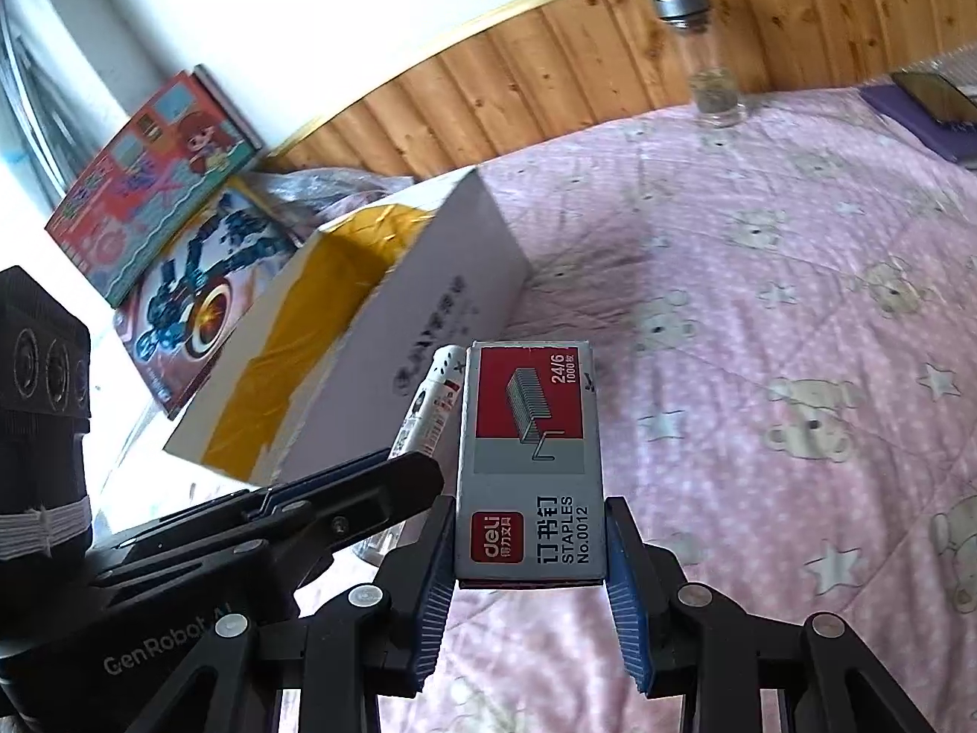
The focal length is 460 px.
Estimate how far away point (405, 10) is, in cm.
50.4
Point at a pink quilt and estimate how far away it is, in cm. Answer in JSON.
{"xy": [857, 351], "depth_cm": 22.4}
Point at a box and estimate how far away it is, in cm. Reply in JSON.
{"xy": [530, 471], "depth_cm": 11.6}
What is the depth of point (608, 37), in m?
0.483
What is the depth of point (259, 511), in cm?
13.1
